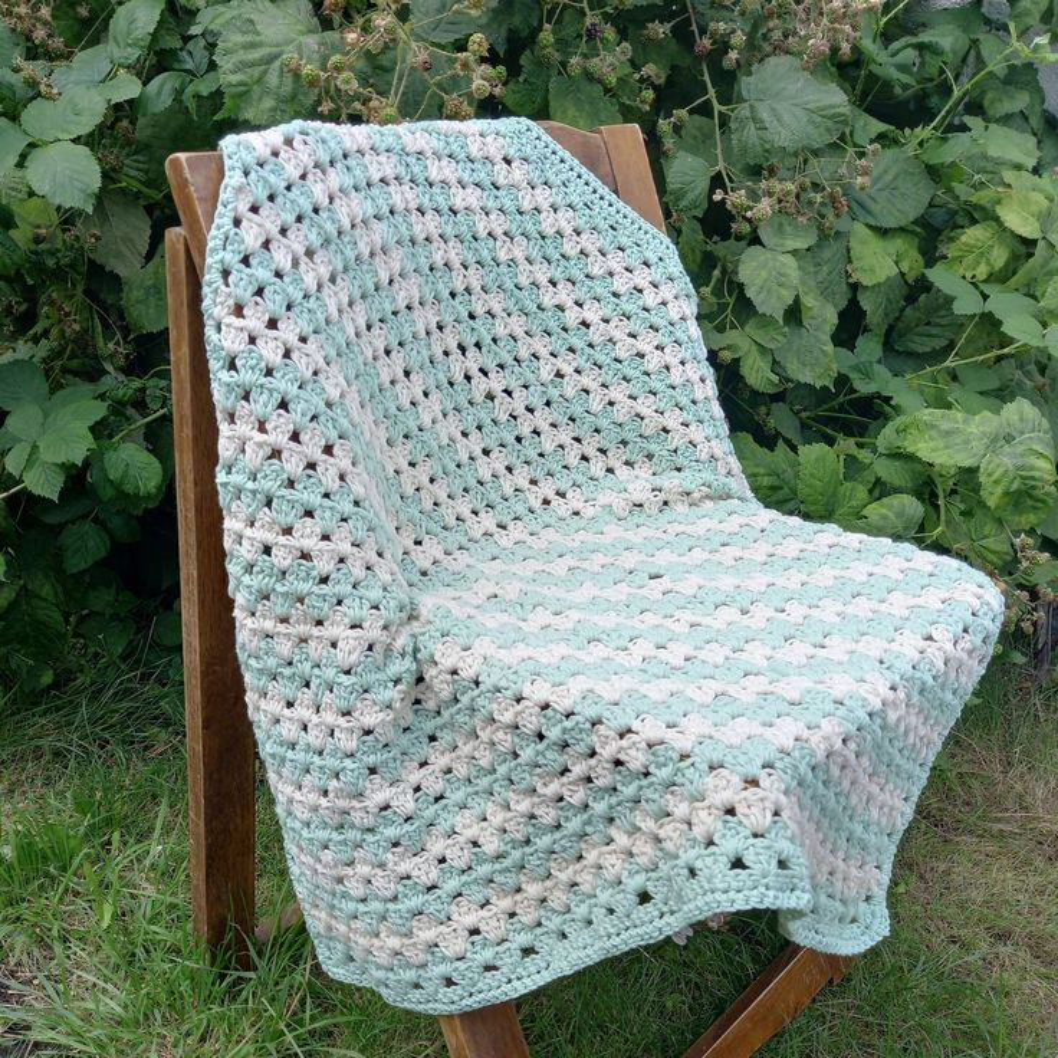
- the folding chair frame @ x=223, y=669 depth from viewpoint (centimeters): 141.3
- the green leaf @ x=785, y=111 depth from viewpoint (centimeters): 175.2
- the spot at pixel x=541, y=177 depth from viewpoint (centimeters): 157.6
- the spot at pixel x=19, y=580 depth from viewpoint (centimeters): 186.7
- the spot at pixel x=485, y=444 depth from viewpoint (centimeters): 152.2
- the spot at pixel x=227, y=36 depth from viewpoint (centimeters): 155.7
